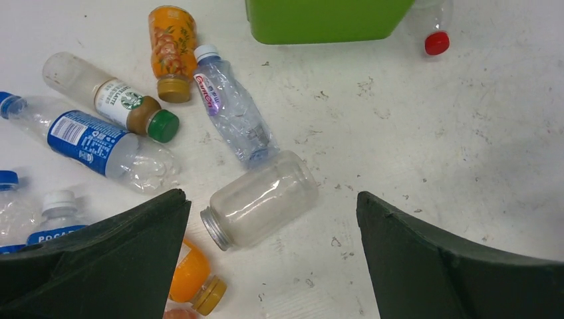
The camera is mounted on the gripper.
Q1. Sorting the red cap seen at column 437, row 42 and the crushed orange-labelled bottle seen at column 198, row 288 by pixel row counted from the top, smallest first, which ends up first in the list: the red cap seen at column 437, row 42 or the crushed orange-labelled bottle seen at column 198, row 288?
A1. the red cap

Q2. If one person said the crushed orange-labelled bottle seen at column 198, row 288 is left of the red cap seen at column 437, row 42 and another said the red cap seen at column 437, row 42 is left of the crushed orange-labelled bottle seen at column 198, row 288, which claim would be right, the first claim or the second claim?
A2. the first claim

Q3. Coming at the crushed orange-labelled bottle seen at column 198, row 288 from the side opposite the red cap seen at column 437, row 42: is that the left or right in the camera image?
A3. left

